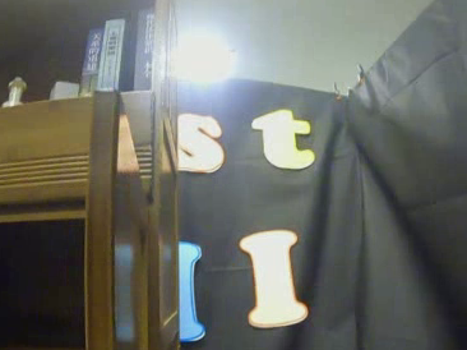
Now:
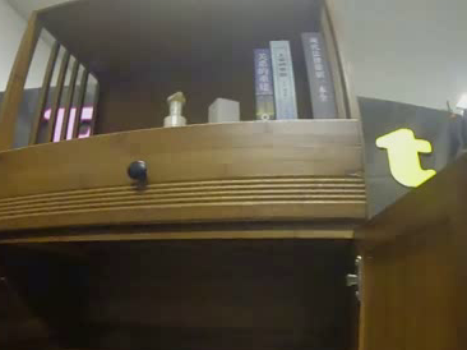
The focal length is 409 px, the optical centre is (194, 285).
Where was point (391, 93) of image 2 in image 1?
[279, 76]
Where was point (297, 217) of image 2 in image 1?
[77, 196]
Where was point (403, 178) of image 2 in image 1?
[278, 160]
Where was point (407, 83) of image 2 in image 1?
[304, 67]
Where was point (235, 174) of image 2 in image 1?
[20, 155]
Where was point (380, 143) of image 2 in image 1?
[256, 125]
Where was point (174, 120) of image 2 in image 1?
[11, 106]
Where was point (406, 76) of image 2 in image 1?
[304, 60]
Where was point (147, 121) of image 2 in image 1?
out of view
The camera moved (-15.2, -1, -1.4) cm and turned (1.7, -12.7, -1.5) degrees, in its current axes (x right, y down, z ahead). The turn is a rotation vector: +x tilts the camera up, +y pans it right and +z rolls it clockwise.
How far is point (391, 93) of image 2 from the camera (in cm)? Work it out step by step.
Match in image 1: (279, 76)
Lens distortion: too large to triangulate
Depth ≈ 140.6 cm
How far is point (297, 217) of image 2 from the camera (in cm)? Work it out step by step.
Match in image 1: (77, 196)
Lens distortion: too large to triangulate
Depth ≈ 46.8 cm
